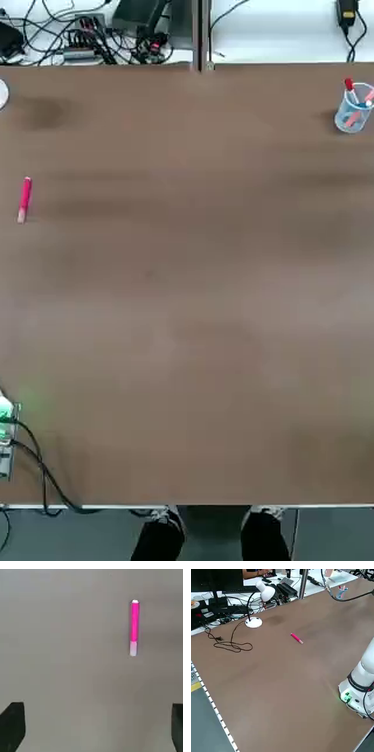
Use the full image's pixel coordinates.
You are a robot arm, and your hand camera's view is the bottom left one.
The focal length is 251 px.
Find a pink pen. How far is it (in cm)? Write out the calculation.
Pixel: (133, 627)
Edge pixels: (133, 656), (135, 600)
Apparent size = √((135 − 133)² + (656 − 600)²) = 56 px
Actual size ≈ 13.4 cm
Depth = focal length × actual size ÷ apparent size = 251 × 13.4 ÷ 56 = 60.1 cm
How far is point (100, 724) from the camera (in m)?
0.646
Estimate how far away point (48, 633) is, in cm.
59.6
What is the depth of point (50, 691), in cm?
62.7
